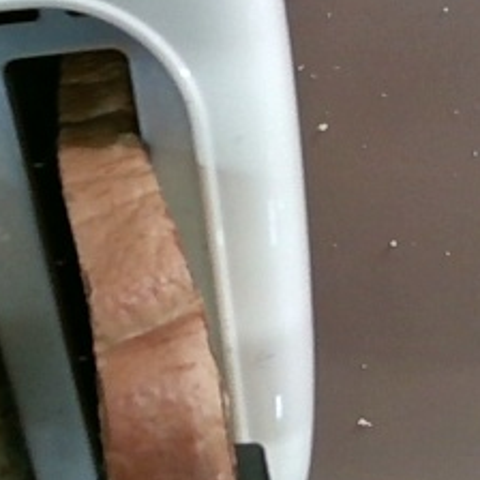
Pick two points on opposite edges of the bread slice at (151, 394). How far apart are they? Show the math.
Physical span ≈ 1.9 cm
Endpoints: (98, 403), (221, 384)
Span in pixels = √((221 - 98)² + (403 - 384)²) = 124 px
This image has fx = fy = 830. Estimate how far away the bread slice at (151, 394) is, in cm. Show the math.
Distance = focal length × physical span / span in pixels = 830 × 1.9 / 124 = 12.7 cm
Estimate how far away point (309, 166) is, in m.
0.35
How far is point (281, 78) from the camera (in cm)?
17.2
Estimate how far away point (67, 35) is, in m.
0.16
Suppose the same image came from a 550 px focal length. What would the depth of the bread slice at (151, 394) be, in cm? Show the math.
Distance = focal length × physical span / span in pixels = 550 × 1.9 / 124 = 8.4 cm
